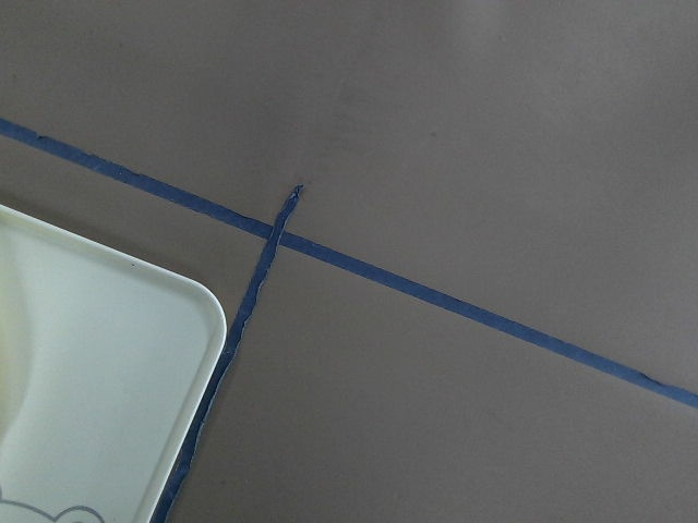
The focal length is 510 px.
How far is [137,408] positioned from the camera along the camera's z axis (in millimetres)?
326

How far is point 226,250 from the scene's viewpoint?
343mm

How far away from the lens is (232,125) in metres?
0.349

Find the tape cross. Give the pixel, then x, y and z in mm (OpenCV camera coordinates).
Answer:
[272, 234], at (-53, -20, 348)

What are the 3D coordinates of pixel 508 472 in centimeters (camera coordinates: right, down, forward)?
(11.3, 14.7, 35.9)

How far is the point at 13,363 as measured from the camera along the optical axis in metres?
0.318

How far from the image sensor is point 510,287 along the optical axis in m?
0.368

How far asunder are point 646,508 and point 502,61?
347mm

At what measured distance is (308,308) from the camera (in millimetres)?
348

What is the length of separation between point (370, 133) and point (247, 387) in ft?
0.642

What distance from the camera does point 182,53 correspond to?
347mm

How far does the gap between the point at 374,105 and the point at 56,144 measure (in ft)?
0.708

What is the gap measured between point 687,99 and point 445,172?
0.688ft

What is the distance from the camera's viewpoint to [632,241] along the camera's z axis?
15.08 inches

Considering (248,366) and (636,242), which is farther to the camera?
(636,242)

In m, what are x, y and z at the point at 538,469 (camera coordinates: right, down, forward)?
(0.135, 0.146, 0.362)

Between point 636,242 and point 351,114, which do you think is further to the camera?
point 636,242
